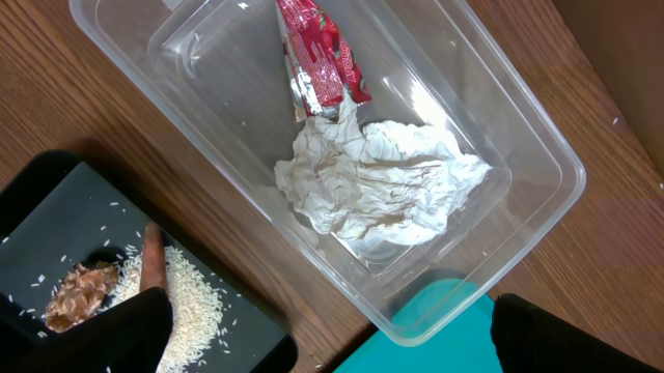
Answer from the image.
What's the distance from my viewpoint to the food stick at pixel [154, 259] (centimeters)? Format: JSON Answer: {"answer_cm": 29.2}
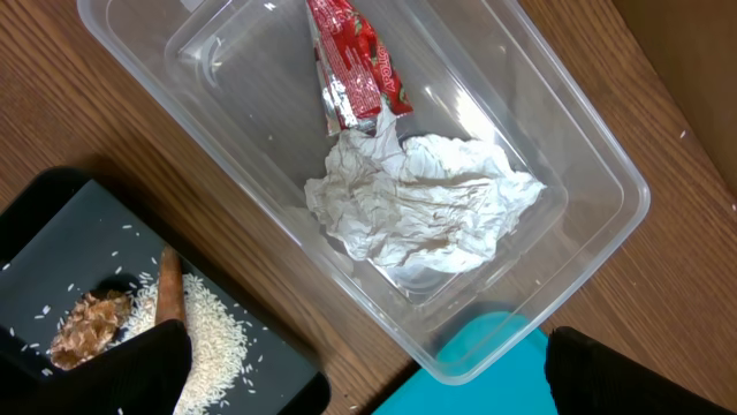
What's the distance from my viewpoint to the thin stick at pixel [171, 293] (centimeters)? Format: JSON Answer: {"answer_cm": 29.1}
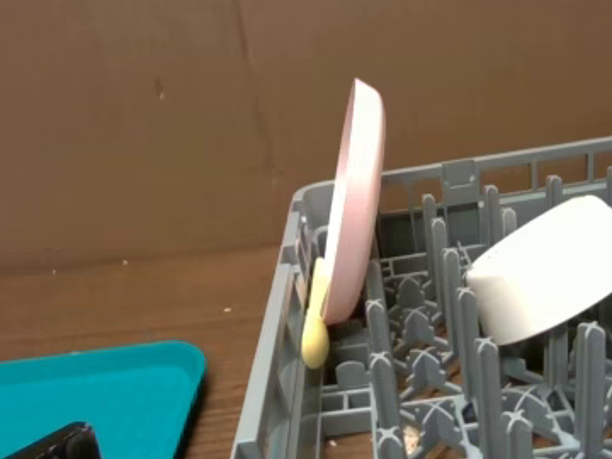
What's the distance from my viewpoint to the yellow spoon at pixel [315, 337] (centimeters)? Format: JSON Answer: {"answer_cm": 34.2}
